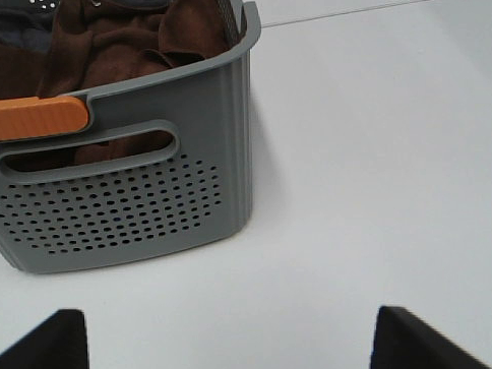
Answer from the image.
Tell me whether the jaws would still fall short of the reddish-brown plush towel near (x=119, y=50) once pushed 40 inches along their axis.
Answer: No.
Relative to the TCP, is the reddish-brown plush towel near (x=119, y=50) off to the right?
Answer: No.
